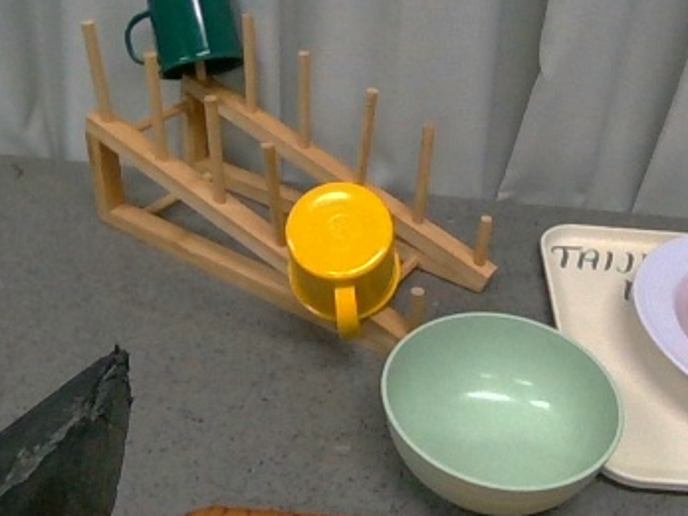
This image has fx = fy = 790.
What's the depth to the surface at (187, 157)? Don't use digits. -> seventy-two centimetres
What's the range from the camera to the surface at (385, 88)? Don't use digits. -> sixty-nine centimetres
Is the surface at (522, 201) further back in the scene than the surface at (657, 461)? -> yes
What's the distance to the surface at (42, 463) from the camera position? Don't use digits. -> eight centimetres
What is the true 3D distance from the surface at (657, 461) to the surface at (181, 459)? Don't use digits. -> twenty-nine centimetres
